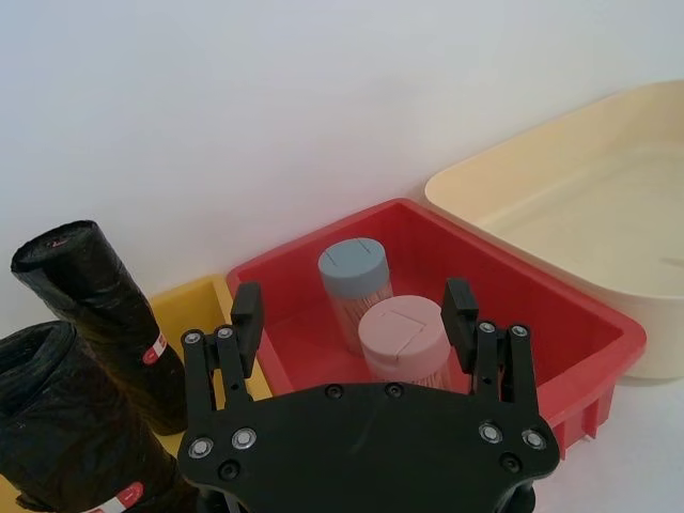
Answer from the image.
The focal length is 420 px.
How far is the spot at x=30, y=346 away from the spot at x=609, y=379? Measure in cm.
Around 24.4 centimetres
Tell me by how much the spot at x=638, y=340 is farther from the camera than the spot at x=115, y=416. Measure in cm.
Around 3.7 centimetres
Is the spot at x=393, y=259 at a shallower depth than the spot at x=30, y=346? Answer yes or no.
No
